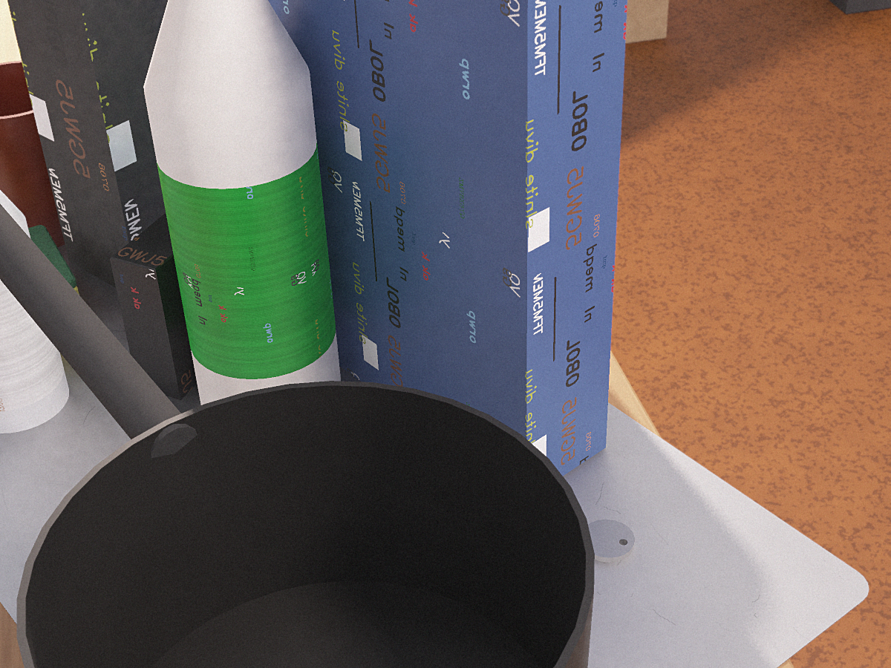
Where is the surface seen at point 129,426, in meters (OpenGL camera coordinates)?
(-0.127, -0.037, -0.544)

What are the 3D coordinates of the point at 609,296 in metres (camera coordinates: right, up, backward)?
(0.076, 0.017, -0.631)

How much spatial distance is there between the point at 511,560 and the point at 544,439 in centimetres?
9.8

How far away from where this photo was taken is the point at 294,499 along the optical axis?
585 millimetres

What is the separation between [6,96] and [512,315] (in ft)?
1.398

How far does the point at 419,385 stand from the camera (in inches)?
27.26

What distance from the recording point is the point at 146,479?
540 mm

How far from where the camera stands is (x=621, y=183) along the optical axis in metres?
2.442

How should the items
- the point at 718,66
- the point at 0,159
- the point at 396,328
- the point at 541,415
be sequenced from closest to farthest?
1. the point at 541,415
2. the point at 396,328
3. the point at 0,159
4. the point at 718,66

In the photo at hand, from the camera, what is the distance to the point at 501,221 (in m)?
0.579

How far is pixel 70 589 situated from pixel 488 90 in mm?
254

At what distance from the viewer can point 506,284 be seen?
0.596 m

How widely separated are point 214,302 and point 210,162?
7.9 centimetres

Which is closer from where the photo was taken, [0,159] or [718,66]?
[0,159]

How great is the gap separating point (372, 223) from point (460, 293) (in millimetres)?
65

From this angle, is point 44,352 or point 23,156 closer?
point 44,352

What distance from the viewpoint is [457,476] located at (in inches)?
22.08

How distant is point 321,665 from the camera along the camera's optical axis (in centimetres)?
57.7

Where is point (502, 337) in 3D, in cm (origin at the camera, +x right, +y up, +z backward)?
(2.6, -0.2, -61.6)

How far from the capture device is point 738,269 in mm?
2209

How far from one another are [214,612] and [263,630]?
0.079 feet

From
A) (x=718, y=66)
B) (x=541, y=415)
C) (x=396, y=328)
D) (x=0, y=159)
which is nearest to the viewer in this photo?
(x=541, y=415)
